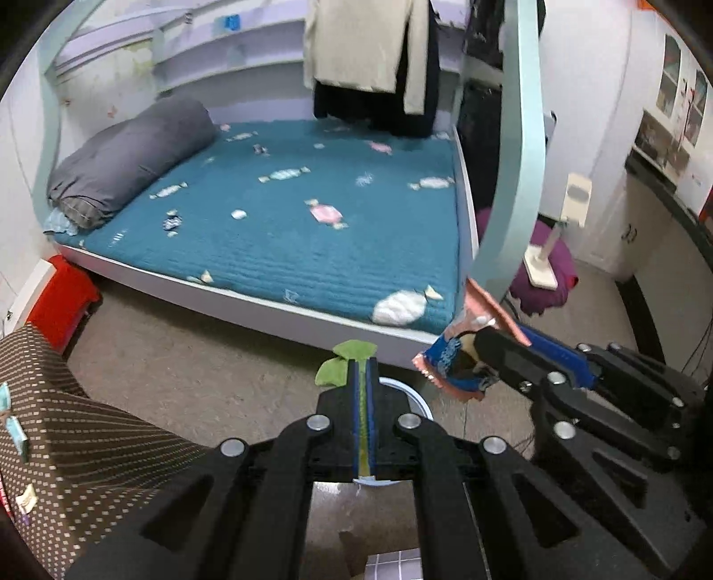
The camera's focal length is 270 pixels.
Weighing point (480, 84) against point (336, 131) for camera distance, the nearer is point (480, 84).
The picture puts point (397, 474) at a depth of seven centimetres.
Relative to the camera, point (536, 367) sits at a depth of nine centimetres.
Point (385, 119) and point (379, 341) differ in depth, and the closer of them is point (379, 341).
The actual distance between point (336, 131) and point (480, 84) is close to seventy centimetres.
Point (397, 474) and point (385, 119) sit about one hundred twenty-eight centimetres from each other.
A string stretched from point (270, 120) to point (379, 341) would measure one hundred forty-nine centimetres.
The estimated depth of point (270, 120) from the camera is one hundred thirty-two centimetres.
